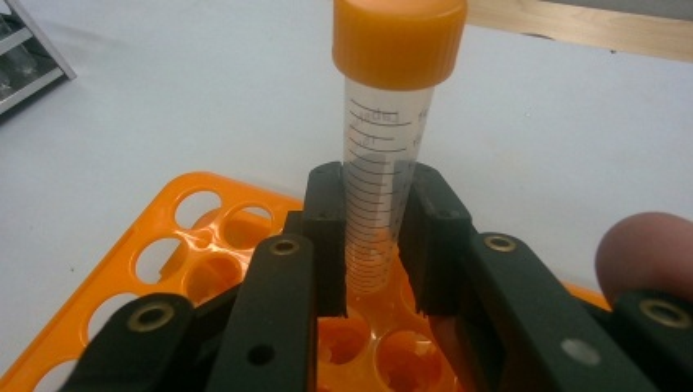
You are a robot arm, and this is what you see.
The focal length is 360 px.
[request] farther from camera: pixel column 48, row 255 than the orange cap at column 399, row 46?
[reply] Yes.
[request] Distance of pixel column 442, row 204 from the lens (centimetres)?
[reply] Approximately 7.9 centimetres.
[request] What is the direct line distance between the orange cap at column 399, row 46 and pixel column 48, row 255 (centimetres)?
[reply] Approximately 21.4 centimetres.
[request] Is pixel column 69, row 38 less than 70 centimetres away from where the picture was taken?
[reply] Yes.
